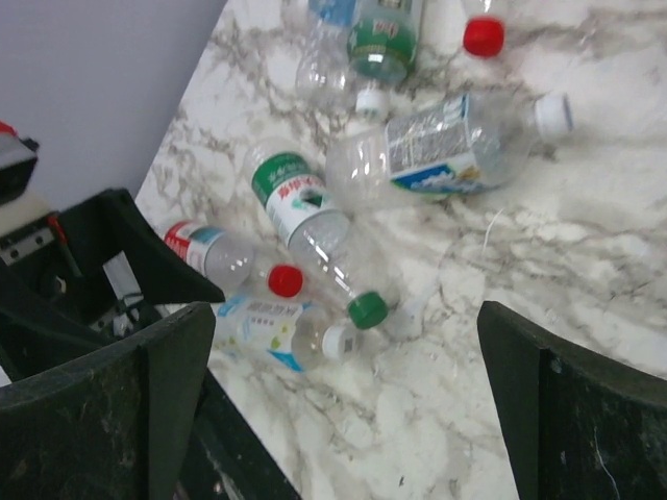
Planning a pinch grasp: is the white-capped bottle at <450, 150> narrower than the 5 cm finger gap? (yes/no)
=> no
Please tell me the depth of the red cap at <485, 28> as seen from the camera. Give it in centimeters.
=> around 34.7 cm
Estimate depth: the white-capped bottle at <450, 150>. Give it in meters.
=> around 0.323 m
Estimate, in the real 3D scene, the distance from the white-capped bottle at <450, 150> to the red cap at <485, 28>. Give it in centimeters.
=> around 10.8 cm
